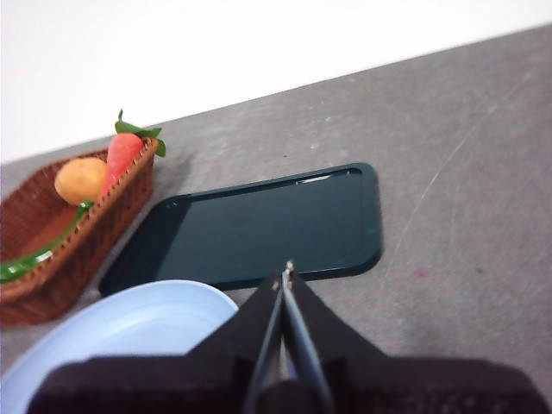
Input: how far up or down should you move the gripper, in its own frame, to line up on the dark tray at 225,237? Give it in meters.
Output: In gripper coordinates, the vertical correction needed to align with the dark tray at 225,237 is 0.098 m down.
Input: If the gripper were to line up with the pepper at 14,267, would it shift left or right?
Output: To bring the tool in line with the pepper at 14,267, nudge it left.
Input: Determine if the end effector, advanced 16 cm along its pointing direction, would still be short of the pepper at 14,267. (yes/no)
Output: yes
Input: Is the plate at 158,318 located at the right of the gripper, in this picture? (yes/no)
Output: no
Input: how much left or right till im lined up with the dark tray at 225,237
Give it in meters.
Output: The lateral offset of the dark tray at 225,237 from the gripper fingertips is 0.057 m to the left.
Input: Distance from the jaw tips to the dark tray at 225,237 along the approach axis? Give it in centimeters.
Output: To be level with the dark tray at 225,237, the gripper must still advance 23.5 cm.
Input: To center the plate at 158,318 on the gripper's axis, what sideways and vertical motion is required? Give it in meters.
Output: To center the plate at 158,318 on the tool axis, the gripper moves 0.102 m to the left and 0.131 m down.
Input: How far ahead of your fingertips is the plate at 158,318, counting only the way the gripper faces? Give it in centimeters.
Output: Along where the gripper points, the separation between its tips and the plate at 158,318 is 15.2 cm.
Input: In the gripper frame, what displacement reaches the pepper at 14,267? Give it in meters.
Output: The fingertips will meet the pepper at 14,267 after a gripper-frame move of 0.273 m to the left, 0.130 m down and 0.233 m forward.
